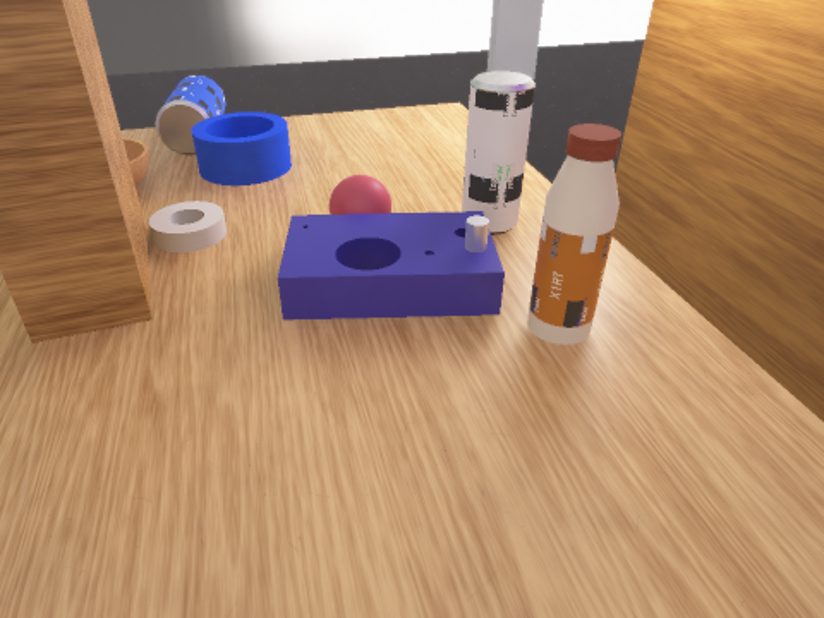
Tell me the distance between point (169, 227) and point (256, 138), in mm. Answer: 161
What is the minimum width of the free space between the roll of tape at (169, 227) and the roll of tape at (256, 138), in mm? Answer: 81
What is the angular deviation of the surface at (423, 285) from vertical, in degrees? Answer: 0
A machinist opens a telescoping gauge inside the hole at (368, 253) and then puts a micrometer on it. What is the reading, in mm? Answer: 50
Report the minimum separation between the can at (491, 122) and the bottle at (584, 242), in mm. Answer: 117
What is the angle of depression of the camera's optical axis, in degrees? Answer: 35
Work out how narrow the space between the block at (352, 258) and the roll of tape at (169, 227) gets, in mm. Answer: 76
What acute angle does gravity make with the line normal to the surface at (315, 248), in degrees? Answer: 0
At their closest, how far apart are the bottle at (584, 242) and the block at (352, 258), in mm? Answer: 20
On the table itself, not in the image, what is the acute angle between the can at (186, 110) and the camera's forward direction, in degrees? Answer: 8
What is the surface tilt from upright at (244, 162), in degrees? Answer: 0
